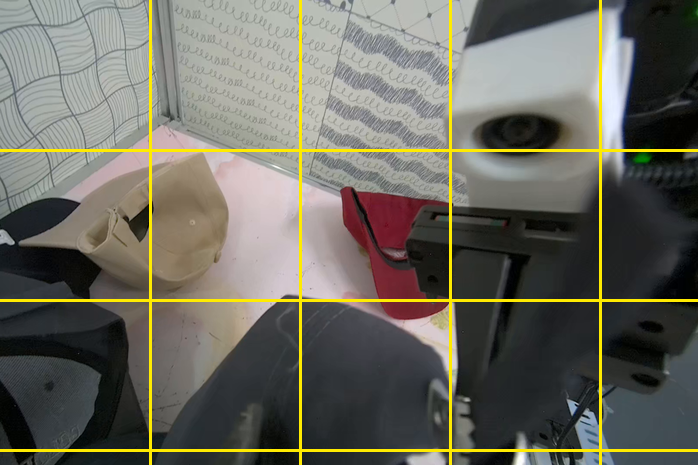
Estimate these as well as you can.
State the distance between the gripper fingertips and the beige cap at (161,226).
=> That's about 38.1 cm.
